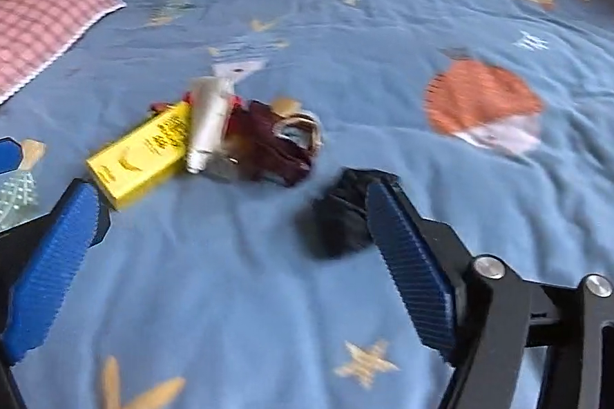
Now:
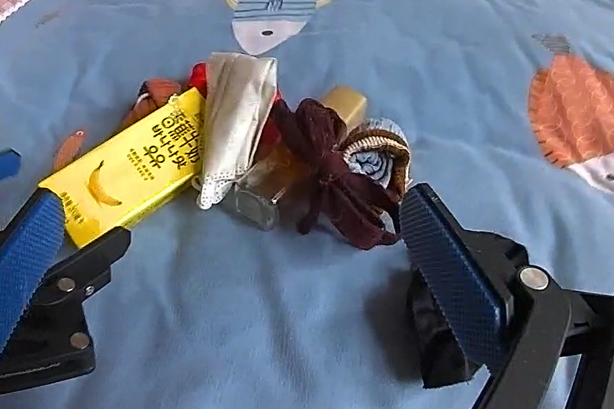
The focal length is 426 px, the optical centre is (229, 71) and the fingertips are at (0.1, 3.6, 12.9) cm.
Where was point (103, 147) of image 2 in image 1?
[126, 138]
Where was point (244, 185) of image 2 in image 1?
[217, 155]
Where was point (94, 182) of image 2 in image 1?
[122, 157]
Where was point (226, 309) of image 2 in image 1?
[207, 228]
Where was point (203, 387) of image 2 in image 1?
[193, 274]
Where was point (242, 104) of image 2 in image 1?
[212, 106]
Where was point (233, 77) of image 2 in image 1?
[206, 91]
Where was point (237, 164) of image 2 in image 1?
[211, 141]
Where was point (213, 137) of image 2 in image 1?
[195, 127]
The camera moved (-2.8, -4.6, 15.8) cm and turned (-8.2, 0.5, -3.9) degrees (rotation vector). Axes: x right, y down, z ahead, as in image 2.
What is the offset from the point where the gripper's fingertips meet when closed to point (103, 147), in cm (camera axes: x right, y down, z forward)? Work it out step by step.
In image 1: (126, 138)
Lens distortion: small
With the camera's turn undone = (126, 138) rotated by (8.2, -0.5, 3.9) degrees = (121, 69)
Parallax in y = 69 - 147 = -78 px
Pixels from centre = 69 - 71 = -2 px
Depth = (focal length * move down - pixels from centre * move ahead) / parallax = (426 * (-4.6) - (-2) * 15.8) / (-78) = (-1959.6 - (-31.6)) / (-78) = -1928 / (-78) = 24.7 cm
Right of the camera: about -7.7 cm
Down from the camera: about 4.6 cm
From the fingertips = (right, down, depth) - fingertips = (-7.7, 4.6, 24.7) - (0.1, 3.6, 12.9) = (-7.8, 1.0, 11.8) cm
Is that point where the fingertips would close? no
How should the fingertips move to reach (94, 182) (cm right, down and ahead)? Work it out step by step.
In image 1: (122, 157)
Lens distortion: small
With the camera's turn undone = (122, 157) rotated by (8.2, -0.5, 3.9) degrees = (116, 88)
Parallax in y = 88 - 182 = -94 px
Pixels from centre = 88 - 71 = 17 px
Depth = (focal length * move down - pixels from centre * move ahead) / parallax = (426 * (-4.6) - 17 * 15.8) / (-94) = (-1959.6 - 268.6) / (-94) = -2228.2 / (-94) = 23.7 cm
Right of the camera: about -8.0 cm
Down from the camera: about 6.6 cm
From the fingertips = (right, down, depth) - fingertips = (-8.0, 6.6, 23.7) - (0.1, 3.6, 12.9) = (-8.1, 3.0, 10.8) cm
Is that point where the fingertips would close? no
